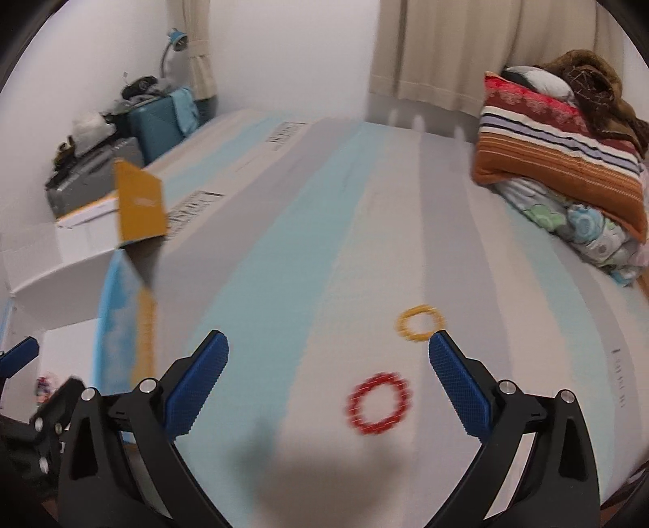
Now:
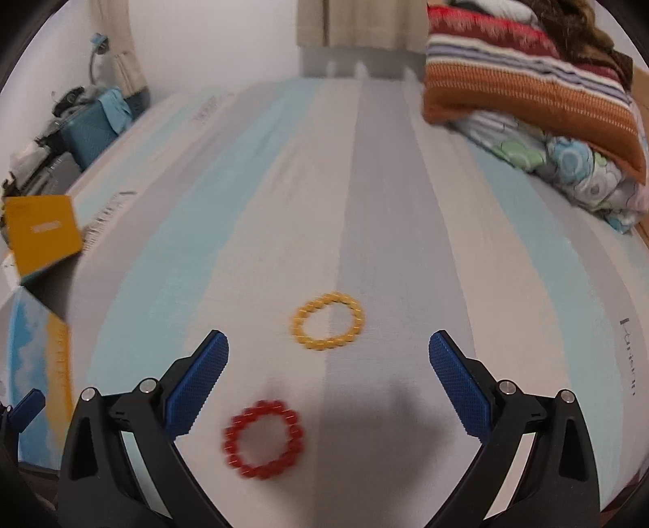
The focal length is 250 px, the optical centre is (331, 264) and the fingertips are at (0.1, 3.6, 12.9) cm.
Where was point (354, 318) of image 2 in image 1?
[436, 323]
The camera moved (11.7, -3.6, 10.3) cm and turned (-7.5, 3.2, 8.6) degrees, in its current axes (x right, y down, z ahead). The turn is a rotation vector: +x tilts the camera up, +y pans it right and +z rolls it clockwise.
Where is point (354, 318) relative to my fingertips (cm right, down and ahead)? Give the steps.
Same point in image 1: (436, 323)
Lens distortion: too large to triangulate
Estimated depth ~ 23.6 cm
Right of the camera = (x - centre x) * depth / focal length = (354 - 331) * 23.6 / 250 = 2.2 cm
Down from the camera = (y - centre y) * depth / focal length = (318 - 264) * 23.6 / 250 = 5.1 cm
Offset = (right, down, depth) - fingertips = (2.2, 5.1, 23.6) - (0.1, 3.6, 12.9) = (2.1, 1.5, 10.7) cm
Is that point where the fingertips would close? no
